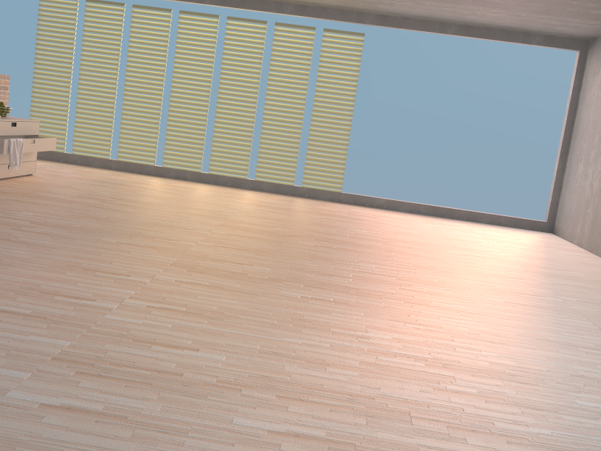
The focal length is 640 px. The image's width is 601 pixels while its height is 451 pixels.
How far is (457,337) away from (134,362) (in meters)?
1.69

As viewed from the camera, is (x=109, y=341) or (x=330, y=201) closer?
(x=109, y=341)

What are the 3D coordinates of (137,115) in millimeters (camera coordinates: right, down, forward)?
(-2204, -1484, 8590)

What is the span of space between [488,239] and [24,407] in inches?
231

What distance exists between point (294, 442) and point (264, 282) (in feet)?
6.27

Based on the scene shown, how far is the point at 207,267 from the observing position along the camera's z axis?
402 cm

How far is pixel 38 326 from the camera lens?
263 centimetres

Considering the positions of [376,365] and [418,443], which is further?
[376,365]

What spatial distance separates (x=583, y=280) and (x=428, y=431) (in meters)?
3.74

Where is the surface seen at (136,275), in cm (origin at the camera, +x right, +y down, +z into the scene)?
(-92, 28, 361)

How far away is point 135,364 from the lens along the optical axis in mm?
2403

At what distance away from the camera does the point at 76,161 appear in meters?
8.71

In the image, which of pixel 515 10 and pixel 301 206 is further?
pixel 301 206

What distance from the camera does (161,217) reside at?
18.3ft

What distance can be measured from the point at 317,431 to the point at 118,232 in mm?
3016

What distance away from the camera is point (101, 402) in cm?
207

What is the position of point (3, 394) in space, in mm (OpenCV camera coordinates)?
(-939, 534, 2020)

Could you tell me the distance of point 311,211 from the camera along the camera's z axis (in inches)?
289

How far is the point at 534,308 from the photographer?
13.8 feet

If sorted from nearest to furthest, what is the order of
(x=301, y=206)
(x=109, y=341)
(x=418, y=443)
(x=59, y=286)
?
(x=418, y=443), (x=109, y=341), (x=59, y=286), (x=301, y=206)

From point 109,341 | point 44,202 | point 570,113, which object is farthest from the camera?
point 570,113

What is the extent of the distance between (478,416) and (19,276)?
2313mm

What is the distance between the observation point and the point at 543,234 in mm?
8212
